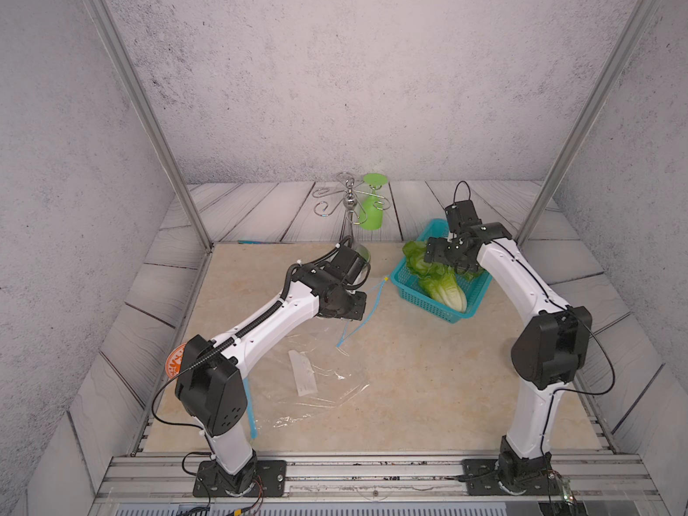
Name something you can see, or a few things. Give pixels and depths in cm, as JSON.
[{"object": "green plastic cup", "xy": [371, 211], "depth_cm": 108.3}, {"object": "aluminium rail frame front", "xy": [638, 492], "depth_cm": 72.6}]
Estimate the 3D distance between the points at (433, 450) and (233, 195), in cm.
96.1
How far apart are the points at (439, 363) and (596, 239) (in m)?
0.54
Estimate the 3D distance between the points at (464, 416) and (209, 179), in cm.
102.3
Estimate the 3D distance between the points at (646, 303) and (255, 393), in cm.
96.0
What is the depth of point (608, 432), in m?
0.85
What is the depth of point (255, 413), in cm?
84.3
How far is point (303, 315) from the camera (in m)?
0.56
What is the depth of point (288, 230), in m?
1.24
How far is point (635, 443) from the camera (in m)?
0.78
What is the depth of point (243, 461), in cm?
62.8
